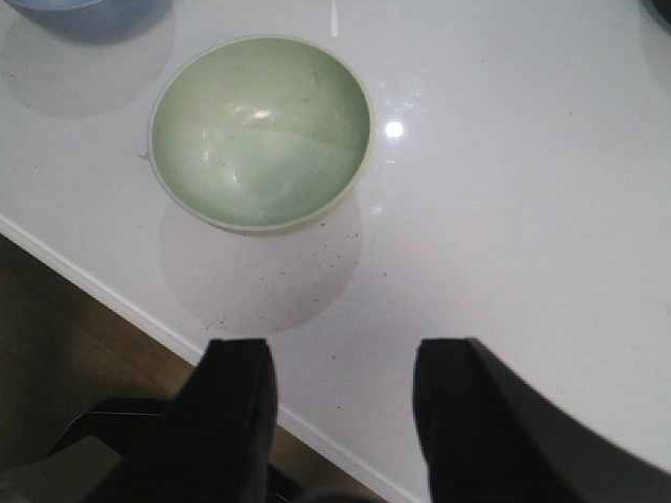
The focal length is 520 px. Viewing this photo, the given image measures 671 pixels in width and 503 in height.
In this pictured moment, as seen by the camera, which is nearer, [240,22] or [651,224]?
[651,224]

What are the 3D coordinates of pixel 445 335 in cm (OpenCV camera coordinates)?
(6.7, 5.2, 32.3)

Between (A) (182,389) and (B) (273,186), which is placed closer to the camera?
(A) (182,389)

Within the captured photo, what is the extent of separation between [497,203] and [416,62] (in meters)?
0.127

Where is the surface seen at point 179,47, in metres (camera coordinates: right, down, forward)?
(-0.121, -0.159, 0.405)

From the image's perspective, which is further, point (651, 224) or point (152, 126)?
point (651, 224)

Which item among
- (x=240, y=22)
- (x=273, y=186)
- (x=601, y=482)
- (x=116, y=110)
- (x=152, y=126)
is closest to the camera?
(x=601, y=482)

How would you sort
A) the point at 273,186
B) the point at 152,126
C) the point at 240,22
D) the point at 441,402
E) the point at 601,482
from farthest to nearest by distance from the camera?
the point at 240,22
the point at 273,186
the point at 152,126
the point at 441,402
the point at 601,482

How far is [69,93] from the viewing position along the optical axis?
1.287 feet

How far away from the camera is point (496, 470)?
0.079 m

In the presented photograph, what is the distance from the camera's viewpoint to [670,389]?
1.021 feet

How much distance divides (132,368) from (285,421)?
0.854 metres

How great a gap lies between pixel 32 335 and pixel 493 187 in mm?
1062

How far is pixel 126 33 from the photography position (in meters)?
0.411

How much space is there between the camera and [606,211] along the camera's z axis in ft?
1.146

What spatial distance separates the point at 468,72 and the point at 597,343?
0.209 m

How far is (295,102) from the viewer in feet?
1.168

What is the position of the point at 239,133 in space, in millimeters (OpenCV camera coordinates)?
(-66, -82, 358)

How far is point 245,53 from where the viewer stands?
1.086ft

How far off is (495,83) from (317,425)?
0.271m

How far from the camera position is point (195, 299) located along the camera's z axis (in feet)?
1.103

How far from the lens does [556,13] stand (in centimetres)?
40.6

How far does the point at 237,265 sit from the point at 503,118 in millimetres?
215
